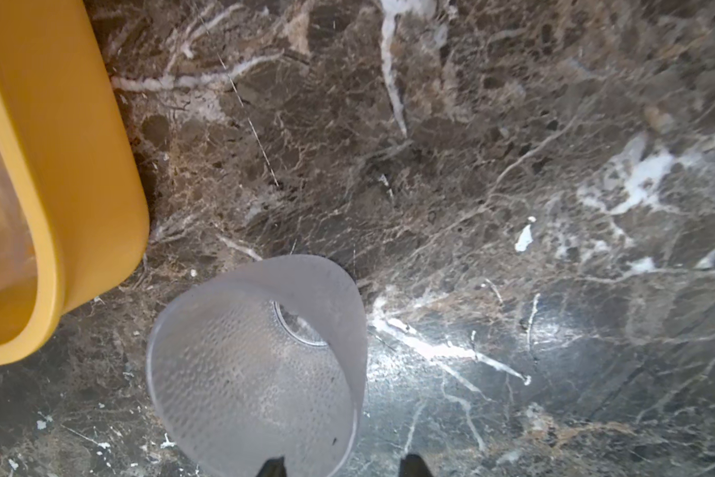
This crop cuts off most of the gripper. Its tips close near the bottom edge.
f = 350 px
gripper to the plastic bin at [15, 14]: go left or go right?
left

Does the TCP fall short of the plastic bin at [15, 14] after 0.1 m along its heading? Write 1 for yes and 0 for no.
0

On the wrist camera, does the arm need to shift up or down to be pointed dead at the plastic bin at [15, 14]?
up

